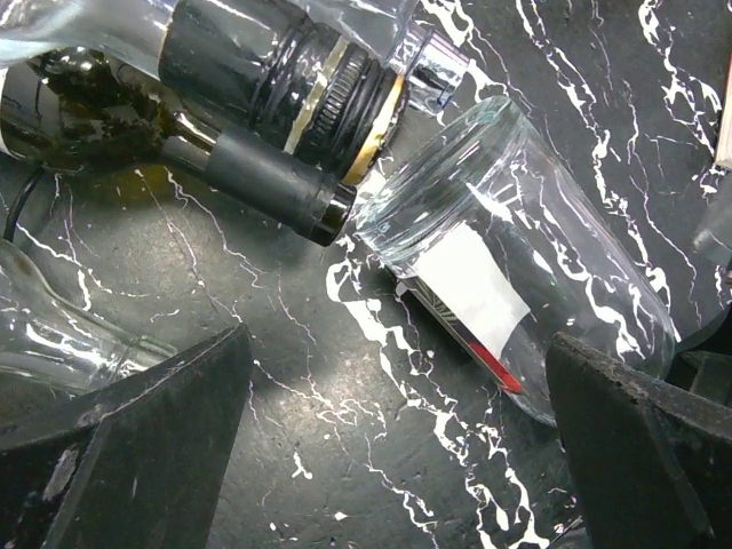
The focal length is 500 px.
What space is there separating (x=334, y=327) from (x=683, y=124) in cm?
29.1

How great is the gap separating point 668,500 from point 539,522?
25.3cm

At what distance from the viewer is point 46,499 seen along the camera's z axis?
0.225 ft

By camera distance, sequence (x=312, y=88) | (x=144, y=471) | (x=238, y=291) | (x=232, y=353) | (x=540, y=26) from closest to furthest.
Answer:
(x=144, y=471) → (x=232, y=353) → (x=312, y=88) → (x=238, y=291) → (x=540, y=26)

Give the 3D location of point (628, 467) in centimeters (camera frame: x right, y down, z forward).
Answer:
(5.0, 3.7, 9.0)

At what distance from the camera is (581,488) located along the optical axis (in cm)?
11.5

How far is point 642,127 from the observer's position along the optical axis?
1.079 feet

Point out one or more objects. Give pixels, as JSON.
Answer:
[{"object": "bottle", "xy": [510, 252]}]

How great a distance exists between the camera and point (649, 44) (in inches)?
13.14

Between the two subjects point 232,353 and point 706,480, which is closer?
point 706,480

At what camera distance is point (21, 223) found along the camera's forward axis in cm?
22.8

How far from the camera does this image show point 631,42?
0.329 metres

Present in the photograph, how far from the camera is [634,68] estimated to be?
32.9 cm

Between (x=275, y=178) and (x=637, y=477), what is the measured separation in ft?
0.524

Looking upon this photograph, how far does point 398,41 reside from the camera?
0.701ft

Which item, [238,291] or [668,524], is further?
[238,291]

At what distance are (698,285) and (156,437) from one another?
1.213 ft

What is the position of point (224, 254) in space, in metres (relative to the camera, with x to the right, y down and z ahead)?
(-0.069, -0.010, 0.251)
